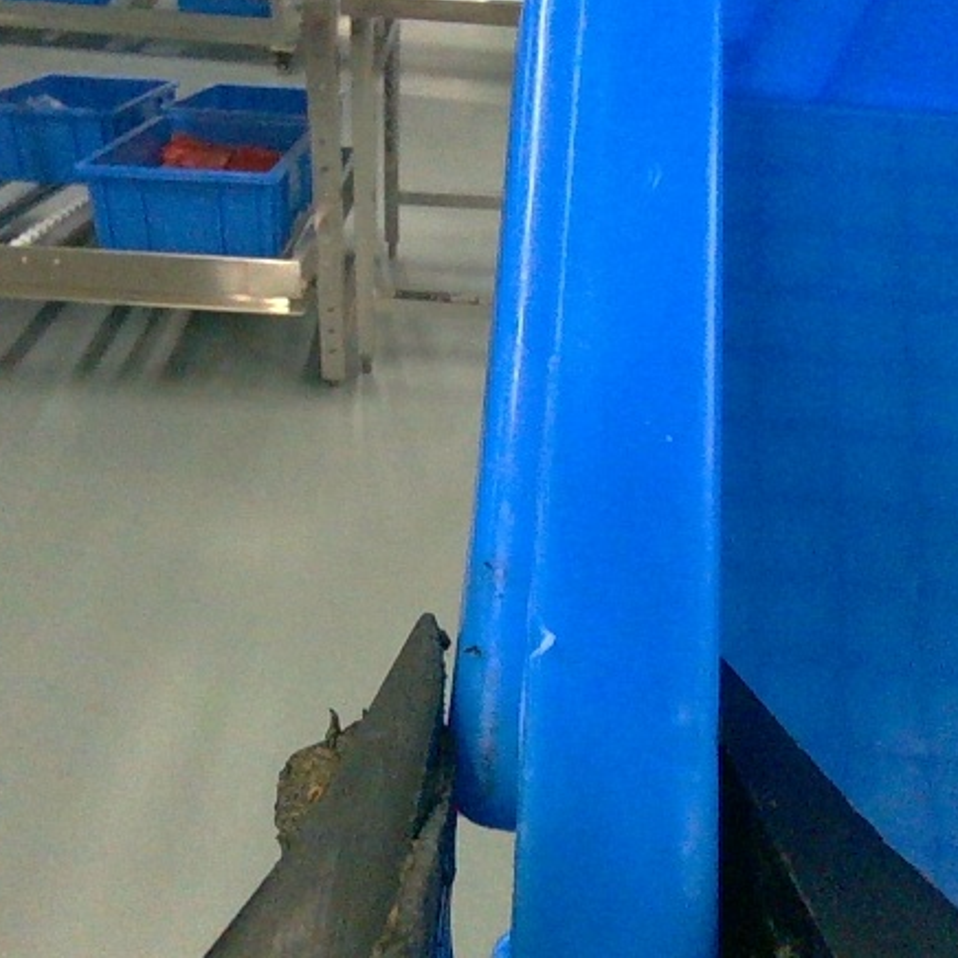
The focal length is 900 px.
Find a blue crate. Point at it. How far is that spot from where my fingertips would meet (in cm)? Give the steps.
Where the fingertips would meet: pixel (557, 652), depth ≈ 10.0 cm
Blue crate: pixel (148, 209), depth ≈ 157.8 cm
Forward = object depth − fingertip depth = 157.8 − 10.0 = 147.8 cm
Right of the fingertips ≈ -59.6 cm
Down from the fingertips ≈ -45.0 cm
Total distance = √(forward² + right² + down²) = √(147.8² + (-59.6)² + (-45.0)²) = 165.6 cm
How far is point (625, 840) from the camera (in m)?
0.066
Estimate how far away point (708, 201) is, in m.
0.083
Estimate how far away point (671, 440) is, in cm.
7.5
